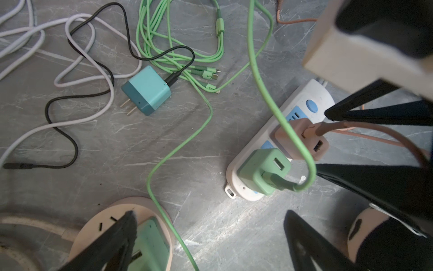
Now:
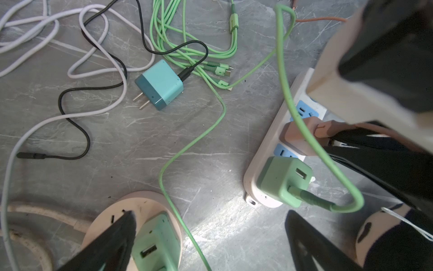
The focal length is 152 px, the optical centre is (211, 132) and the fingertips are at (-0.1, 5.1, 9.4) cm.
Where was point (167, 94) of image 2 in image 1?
[154, 99]
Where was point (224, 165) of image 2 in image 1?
[214, 168]
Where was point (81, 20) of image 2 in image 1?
[68, 30]
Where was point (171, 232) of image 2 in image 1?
[159, 237]
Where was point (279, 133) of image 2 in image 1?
[268, 133]
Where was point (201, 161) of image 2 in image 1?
[191, 165]
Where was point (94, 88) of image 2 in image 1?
[81, 96]
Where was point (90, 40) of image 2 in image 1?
[76, 49]
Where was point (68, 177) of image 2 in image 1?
[56, 186]
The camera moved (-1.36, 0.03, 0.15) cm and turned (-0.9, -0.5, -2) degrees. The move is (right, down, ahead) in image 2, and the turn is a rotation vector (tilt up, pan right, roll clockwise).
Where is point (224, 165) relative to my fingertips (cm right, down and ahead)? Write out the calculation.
In image 1: (214, 168)
Lens distortion: small
With the camera's turn undone = (214, 168) rotated by (0.9, 0.5, 2) degrees = (214, 166)
Parallax in x = 214 - 224 = -10 px
Pixels from centre = 214 - 211 = 3 px
Depth = (focal length × move right - pixels from centre × move ahead) / parallax = (152 × (-1.36) - 3 × 0.15) / (-10) = (-206.72 - 0.45) / (-10) = -207.17 / (-10) = 20.7 cm
Right of the camera ≈ 1.8 cm
Down from the camera ≈ 4.2 cm
Offset = (right, down, depth) - fingertips = (1.8, 4.2, 20.7) - (-0.1, 5.1, 9.4) = (1.9, -0.9, 11.3) cm
Between the fingers? no
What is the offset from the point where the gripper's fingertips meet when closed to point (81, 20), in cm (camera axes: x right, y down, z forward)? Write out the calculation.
In image 1: (68, 30)
Lens distortion: small
With the camera's turn undone = (68, 30) rotated by (0.9, 0.5, 2) degrees = (73, 22)
Parallax in x = 73 - 81 = -8 px, too small to triangulate
Estimated depth ≈ 19.5 cm
Right of the camera ≈ -16.6 cm
Down from the camera ≈ -13.4 cm
Offset = (right, down, depth) - fingertips = (-16.6, -13.4, 19.5) - (-0.1, 5.1, 9.4) = (-16.5, -18.5, 10.1) cm
Between the fingers? no
